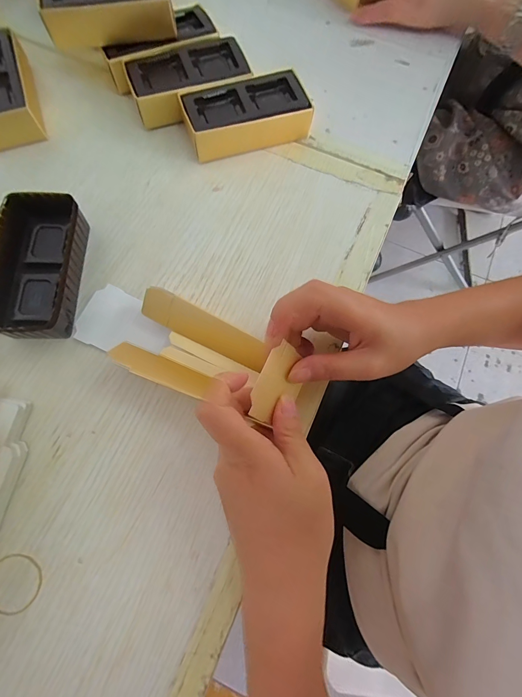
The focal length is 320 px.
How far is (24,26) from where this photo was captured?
0.369m

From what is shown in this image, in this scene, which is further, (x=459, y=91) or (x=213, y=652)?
(x=459, y=91)

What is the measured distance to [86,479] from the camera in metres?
0.230

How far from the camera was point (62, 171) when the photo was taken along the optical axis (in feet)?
1.002

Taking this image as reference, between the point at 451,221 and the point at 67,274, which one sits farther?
the point at 451,221

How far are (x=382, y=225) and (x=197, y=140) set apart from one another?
185mm

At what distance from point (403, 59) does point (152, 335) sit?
41.9 cm

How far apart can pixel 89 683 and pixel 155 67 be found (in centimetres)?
48.4

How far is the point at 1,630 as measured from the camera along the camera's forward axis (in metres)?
0.203

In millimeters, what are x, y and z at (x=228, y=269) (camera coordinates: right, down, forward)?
(-29, -69, 282)

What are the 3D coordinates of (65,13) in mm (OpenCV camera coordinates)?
(-172, -295, 285)

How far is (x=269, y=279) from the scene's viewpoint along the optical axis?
0.922 ft

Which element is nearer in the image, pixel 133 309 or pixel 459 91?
pixel 133 309

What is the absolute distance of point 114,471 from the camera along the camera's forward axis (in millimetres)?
233

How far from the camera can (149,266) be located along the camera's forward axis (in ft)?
0.927

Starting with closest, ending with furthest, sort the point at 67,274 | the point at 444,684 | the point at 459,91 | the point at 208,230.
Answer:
the point at 444,684 → the point at 67,274 → the point at 208,230 → the point at 459,91

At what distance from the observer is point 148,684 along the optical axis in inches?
7.77

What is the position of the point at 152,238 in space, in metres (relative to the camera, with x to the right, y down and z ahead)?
(-0.097, -0.098, 0.289)

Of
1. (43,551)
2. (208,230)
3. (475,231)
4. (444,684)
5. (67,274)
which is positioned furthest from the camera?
(475,231)

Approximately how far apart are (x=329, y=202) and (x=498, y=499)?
270 mm

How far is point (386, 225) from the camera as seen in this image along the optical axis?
0.299 metres

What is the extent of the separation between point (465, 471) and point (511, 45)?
46.5cm

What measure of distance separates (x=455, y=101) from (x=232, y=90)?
534 millimetres
